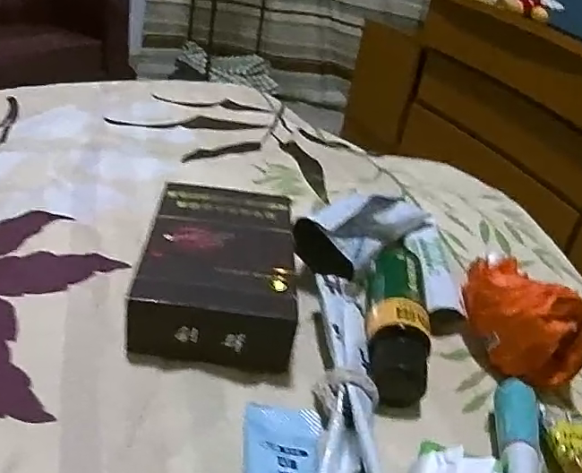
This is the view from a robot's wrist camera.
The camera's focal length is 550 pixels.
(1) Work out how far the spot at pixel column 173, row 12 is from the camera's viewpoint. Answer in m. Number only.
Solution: 2.161
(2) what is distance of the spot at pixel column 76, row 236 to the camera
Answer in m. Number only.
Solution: 0.222
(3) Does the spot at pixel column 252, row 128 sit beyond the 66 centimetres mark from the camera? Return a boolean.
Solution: false
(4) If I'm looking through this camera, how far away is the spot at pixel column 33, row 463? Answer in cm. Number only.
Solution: 13.0
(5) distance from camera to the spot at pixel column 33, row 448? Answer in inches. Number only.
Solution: 5.3
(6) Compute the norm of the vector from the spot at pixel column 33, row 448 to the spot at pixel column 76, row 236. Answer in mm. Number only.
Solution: 109
